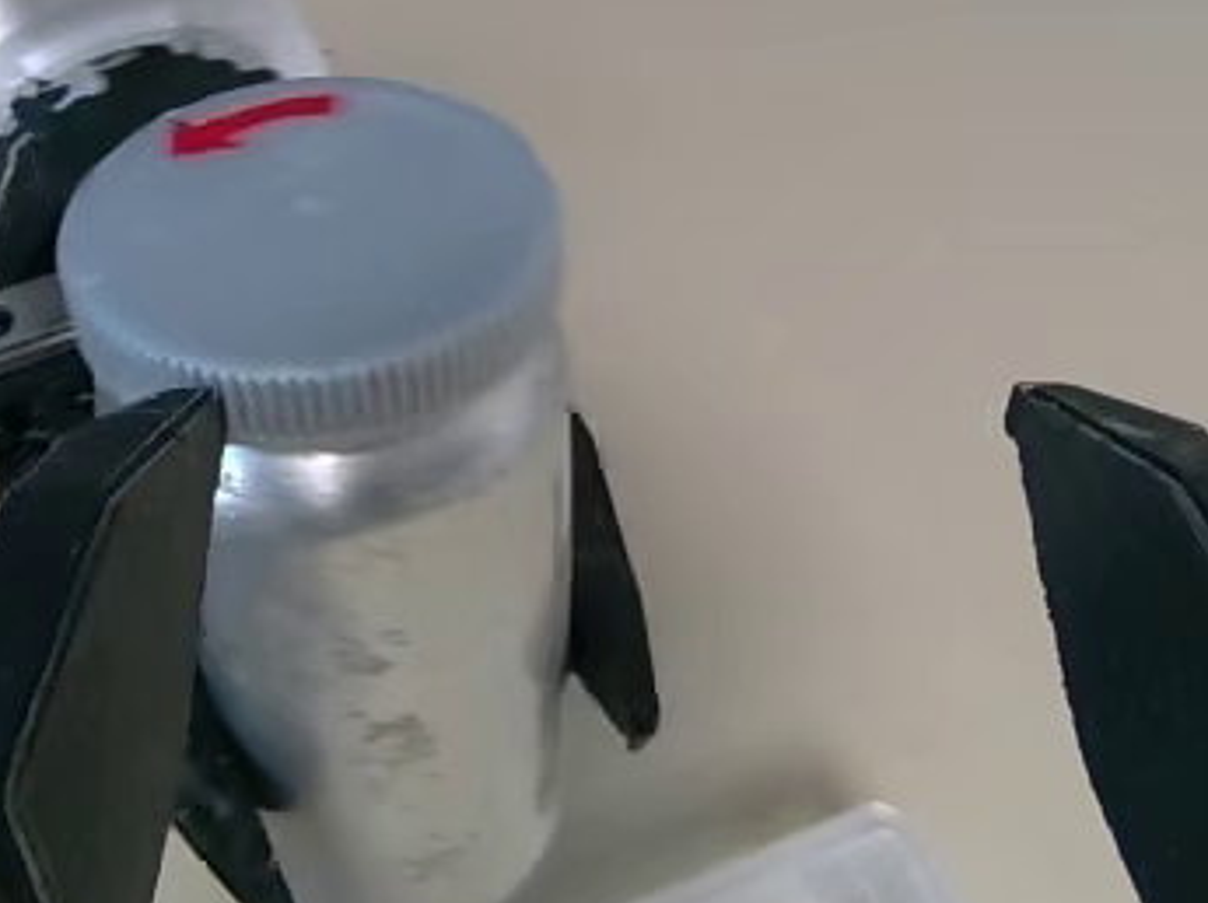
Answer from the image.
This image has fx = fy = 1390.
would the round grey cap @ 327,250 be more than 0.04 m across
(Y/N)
Y
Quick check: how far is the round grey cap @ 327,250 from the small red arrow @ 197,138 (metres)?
0.025
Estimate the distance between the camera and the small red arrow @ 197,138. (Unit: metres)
0.153
